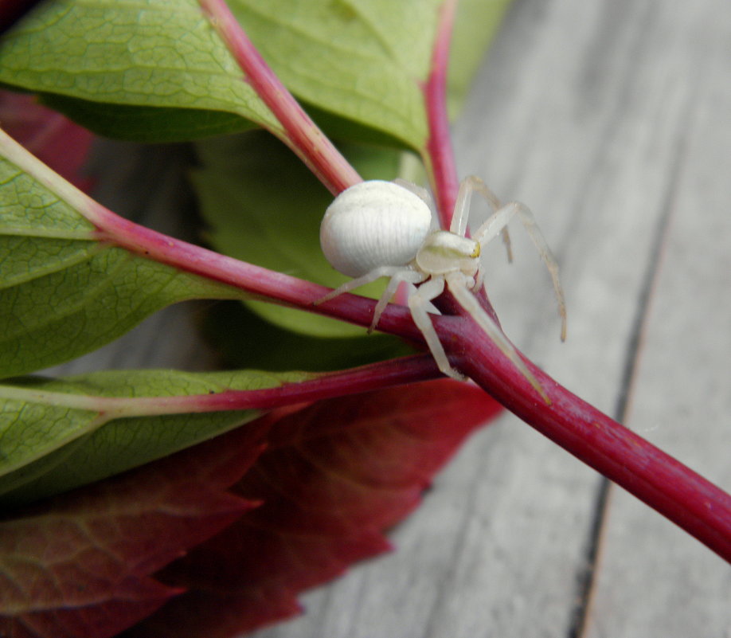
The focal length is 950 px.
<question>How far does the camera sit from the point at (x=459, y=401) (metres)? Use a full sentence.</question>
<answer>Relative to the camera, the point at (x=459, y=401) sits at a depth of 0.063 m.</answer>
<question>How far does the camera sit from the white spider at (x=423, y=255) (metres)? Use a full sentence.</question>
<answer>Relative to the camera, the white spider at (x=423, y=255) sits at a depth of 0.060 m.</answer>
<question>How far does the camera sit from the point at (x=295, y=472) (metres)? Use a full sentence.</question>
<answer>Relative to the camera, the point at (x=295, y=472) sits at a depth of 0.062 m.</answer>
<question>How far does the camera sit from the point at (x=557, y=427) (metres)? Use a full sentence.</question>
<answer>Relative to the camera, the point at (x=557, y=427) sits at a depth of 0.051 m.</answer>
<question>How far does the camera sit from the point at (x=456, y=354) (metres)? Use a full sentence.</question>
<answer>Relative to the camera, the point at (x=456, y=354) sits at a depth of 0.054 m.</answer>
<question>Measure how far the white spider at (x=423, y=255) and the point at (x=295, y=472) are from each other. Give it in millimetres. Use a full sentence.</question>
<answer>The white spider at (x=423, y=255) and the point at (x=295, y=472) are 16 mm apart.</answer>
